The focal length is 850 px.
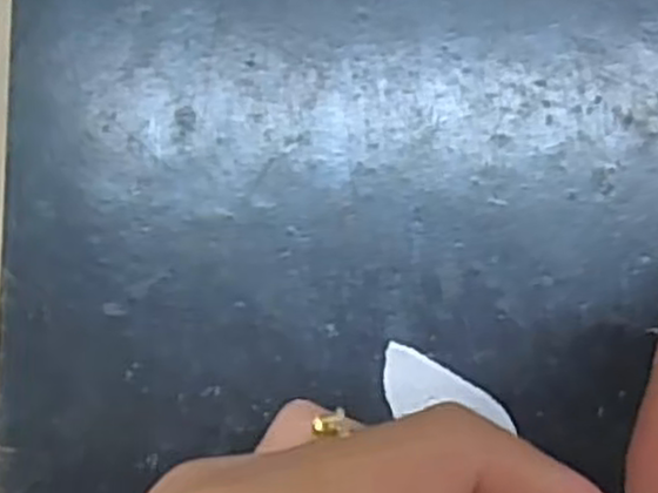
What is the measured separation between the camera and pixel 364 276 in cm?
23.0

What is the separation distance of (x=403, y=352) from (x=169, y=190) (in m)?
0.077

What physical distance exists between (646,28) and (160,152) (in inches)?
5.48

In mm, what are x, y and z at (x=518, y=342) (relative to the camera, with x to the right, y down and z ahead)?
(51, 25, 226)

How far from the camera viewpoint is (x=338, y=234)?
231 millimetres

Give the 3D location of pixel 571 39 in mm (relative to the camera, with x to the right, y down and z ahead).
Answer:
(68, -58, 229)

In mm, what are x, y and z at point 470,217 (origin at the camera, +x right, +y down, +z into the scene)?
(38, -8, 228)

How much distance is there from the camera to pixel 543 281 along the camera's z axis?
0.227 meters

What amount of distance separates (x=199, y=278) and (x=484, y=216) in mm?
79

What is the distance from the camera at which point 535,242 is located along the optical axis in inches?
8.95

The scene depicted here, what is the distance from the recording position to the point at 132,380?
0.231 metres

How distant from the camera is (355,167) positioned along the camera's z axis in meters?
0.231

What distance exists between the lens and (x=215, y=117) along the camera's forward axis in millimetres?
233

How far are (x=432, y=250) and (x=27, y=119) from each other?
0.117 metres

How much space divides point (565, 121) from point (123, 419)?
0.143 m

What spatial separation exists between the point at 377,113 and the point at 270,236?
0.147 feet

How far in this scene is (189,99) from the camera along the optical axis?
0.767 ft

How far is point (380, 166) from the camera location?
23.1cm
